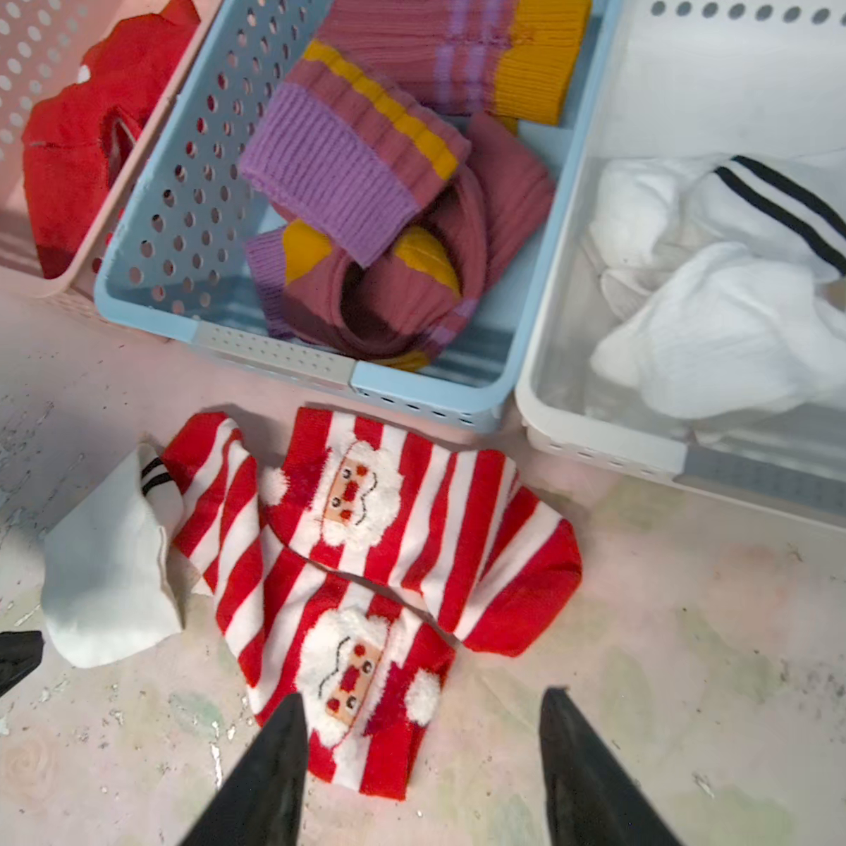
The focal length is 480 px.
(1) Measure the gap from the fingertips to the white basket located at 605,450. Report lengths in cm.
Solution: It's 12.1 centimetres.
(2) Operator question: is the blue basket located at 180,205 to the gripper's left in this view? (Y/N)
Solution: Y
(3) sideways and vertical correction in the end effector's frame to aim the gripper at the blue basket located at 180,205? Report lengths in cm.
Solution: It's 13.1 centimetres left and 7.8 centimetres up.
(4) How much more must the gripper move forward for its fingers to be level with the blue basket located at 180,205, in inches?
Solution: About 9.0 inches.
